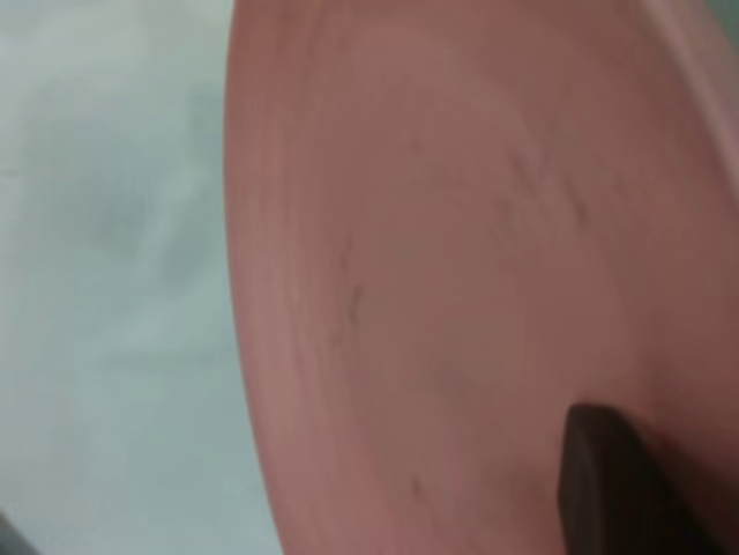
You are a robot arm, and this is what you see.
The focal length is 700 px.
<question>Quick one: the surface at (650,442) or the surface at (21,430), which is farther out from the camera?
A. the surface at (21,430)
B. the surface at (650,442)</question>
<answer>A</answer>
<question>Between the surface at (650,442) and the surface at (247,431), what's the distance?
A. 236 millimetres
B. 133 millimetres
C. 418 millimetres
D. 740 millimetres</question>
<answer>A</answer>
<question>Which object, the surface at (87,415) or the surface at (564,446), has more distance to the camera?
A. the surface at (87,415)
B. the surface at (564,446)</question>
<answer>A</answer>
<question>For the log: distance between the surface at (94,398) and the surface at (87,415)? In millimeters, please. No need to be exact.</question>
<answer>9 millimetres</answer>
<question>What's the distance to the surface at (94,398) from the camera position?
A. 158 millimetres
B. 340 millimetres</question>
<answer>B</answer>
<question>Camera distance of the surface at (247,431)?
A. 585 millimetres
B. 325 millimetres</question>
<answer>B</answer>
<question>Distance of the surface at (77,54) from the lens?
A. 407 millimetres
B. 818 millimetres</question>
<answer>A</answer>
